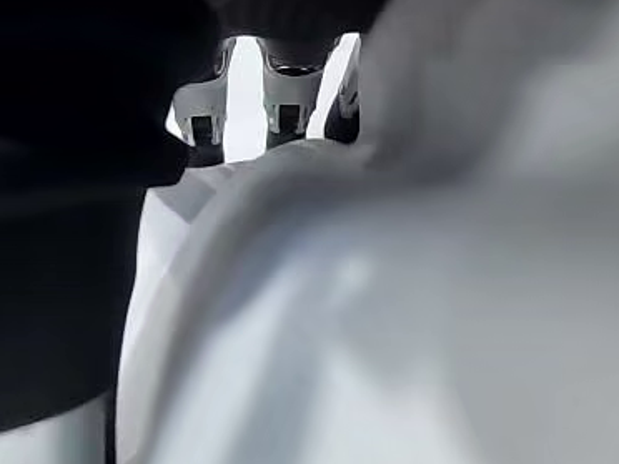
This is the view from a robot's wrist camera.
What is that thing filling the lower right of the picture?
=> a blurry, smooth whitish-grey surface
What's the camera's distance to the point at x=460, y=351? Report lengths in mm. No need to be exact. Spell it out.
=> sixty-eight millimetres
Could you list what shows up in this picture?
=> A blurry pale surface, large dark shapes, and some grey parts with bright gaps between them.
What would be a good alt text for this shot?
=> A blurry close-up with a soft whitish shape and dark areas around it.
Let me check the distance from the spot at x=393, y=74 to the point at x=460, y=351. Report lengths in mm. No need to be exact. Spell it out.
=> sixty-three millimetres
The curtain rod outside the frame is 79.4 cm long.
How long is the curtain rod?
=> The curtain rod is 79.4 cm long.
